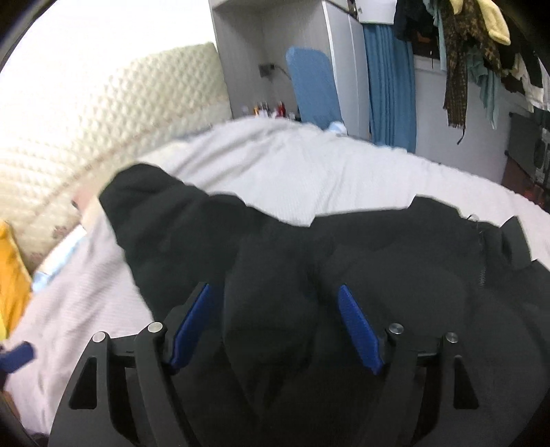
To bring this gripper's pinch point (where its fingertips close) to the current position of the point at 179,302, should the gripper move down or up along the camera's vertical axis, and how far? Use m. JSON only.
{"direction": "down", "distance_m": 0.035}

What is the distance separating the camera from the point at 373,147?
0.539m

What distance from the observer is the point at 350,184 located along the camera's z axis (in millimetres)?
405

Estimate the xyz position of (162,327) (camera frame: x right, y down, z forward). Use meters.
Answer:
(-0.043, 0.038, 0.069)

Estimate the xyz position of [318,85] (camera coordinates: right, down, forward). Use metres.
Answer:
(0.211, -0.659, 0.784)

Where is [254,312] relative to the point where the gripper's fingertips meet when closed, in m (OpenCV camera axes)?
(-0.015, 0.028, 0.028)

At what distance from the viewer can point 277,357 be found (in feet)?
0.459

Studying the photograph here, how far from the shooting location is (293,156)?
0.533 metres

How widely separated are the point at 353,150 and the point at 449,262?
0.448 metres

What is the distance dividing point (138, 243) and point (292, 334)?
0.219 m

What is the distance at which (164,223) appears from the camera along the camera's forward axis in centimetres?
25.2

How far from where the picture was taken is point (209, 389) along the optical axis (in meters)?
0.133

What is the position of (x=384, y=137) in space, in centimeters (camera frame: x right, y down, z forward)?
(98.6, -81.1, 154.2)

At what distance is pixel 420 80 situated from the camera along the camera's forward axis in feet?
3.575

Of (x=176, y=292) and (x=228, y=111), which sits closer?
(x=176, y=292)

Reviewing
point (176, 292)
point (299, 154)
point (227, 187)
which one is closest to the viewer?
point (176, 292)

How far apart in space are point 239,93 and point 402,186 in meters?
1.015

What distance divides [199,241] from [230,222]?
4.2 centimetres

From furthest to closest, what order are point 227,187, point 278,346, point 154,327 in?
point 227,187
point 278,346
point 154,327

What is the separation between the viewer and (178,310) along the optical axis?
0.082 metres

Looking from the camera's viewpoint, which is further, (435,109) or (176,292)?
(435,109)

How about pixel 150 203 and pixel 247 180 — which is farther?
pixel 247 180

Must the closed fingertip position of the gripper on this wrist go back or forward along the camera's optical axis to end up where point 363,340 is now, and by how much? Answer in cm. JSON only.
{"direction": "back", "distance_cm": 5.6}

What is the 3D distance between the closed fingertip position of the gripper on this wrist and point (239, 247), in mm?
103

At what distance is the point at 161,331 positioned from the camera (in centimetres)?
6.7

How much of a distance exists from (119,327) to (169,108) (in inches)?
33.25

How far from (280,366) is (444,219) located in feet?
0.849
